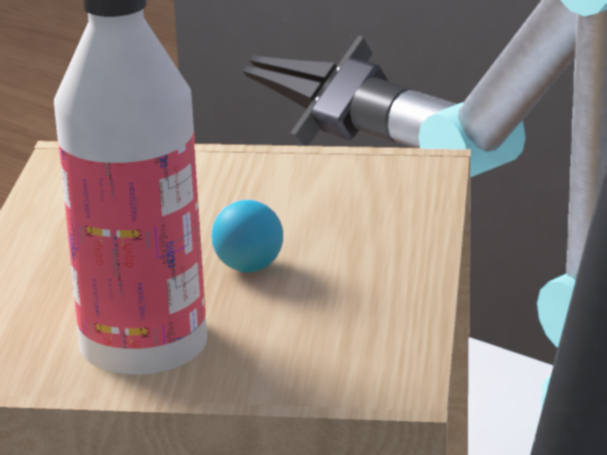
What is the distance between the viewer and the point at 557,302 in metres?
1.418

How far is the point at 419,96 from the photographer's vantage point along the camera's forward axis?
158.3 centimetres

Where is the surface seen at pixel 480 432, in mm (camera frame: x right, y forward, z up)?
(137, 1478, -159)

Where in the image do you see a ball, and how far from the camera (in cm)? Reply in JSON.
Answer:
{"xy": [247, 235], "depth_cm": 102.4}

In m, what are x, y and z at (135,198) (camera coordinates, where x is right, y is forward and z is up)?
(-0.081, 0.913, 0.014)

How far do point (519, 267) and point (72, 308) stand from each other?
133.0 centimetres

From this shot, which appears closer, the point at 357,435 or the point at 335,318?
the point at 357,435

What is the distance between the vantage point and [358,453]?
923mm

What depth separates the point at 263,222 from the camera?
1.028 m

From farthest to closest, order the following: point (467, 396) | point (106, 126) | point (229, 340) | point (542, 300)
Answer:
point (542, 300)
point (467, 396)
point (229, 340)
point (106, 126)

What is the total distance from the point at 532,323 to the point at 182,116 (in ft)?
4.765

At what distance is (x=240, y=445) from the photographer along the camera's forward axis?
0.929 meters

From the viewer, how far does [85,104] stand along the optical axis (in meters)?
0.898

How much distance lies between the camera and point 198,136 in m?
2.543

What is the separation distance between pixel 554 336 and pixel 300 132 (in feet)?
1.045

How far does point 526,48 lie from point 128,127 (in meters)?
0.565

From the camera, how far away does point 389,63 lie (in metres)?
2.292

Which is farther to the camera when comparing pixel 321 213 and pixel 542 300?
pixel 542 300
